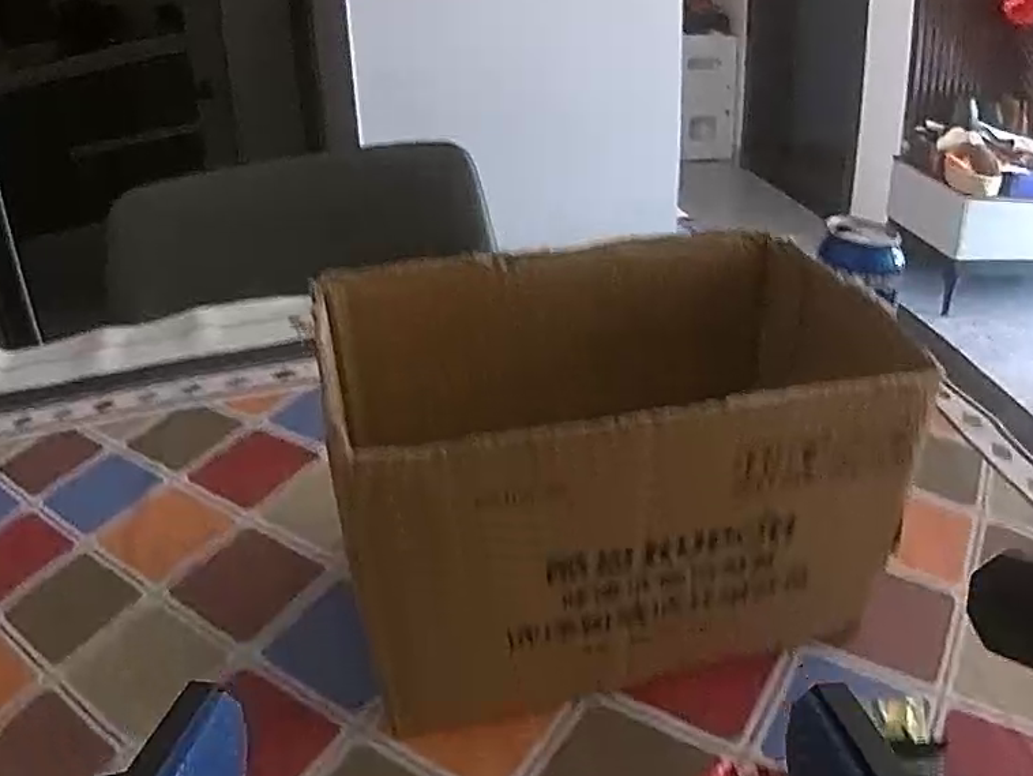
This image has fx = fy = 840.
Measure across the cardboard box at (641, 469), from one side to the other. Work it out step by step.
Actual size ≈ 19.7 cm
Edge pixels: (610, 245), (669, 668)
Size in pixels = √((669 - 610)² + (668 - 245)²) = 427 px
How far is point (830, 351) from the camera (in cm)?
37.5
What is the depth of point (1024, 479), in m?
0.470
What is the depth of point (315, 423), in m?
0.551
